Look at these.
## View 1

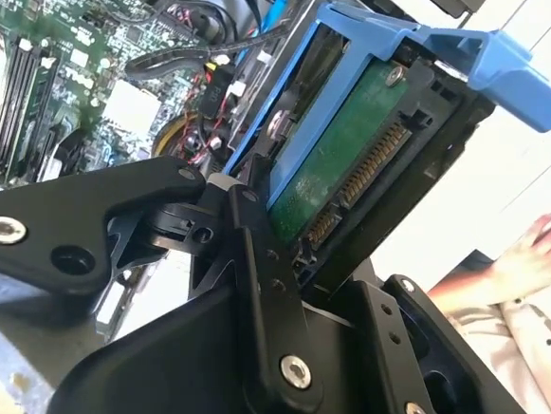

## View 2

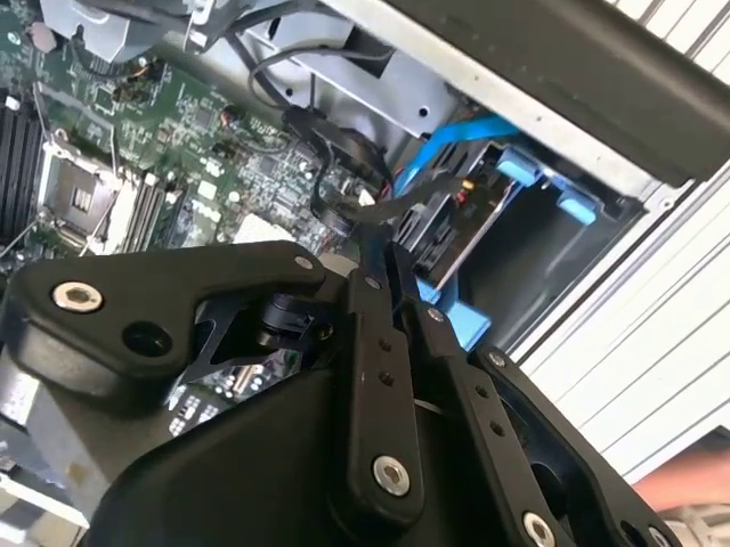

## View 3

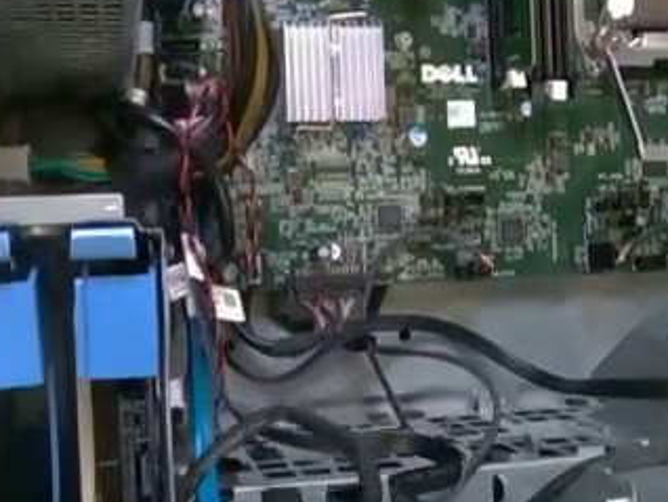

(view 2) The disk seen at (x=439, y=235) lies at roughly 0.216 meters from the camera.
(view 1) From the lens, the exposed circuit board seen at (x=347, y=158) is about 0.105 meters away.
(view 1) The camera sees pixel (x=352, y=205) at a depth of 0.103 meters.
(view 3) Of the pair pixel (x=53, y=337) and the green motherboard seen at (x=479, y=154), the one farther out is the green motherboard seen at (x=479, y=154).
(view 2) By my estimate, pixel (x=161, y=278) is 0.084 meters from the camera.
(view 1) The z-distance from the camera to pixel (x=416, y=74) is 0.092 meters.
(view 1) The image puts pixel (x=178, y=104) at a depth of 0.366 meters.
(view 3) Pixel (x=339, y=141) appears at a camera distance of 0.365 meters.
